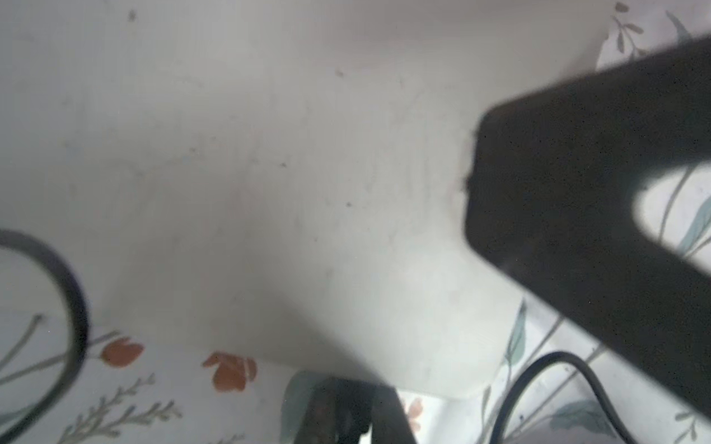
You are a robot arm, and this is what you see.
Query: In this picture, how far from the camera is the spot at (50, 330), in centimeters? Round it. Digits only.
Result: 8
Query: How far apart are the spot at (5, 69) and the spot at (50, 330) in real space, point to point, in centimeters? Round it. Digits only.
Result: 5
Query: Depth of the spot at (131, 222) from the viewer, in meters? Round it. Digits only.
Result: 0.07
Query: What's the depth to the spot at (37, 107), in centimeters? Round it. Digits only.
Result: 7
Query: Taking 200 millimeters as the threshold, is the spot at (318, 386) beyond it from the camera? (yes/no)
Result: no
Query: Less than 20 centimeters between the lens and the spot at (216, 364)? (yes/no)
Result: yes
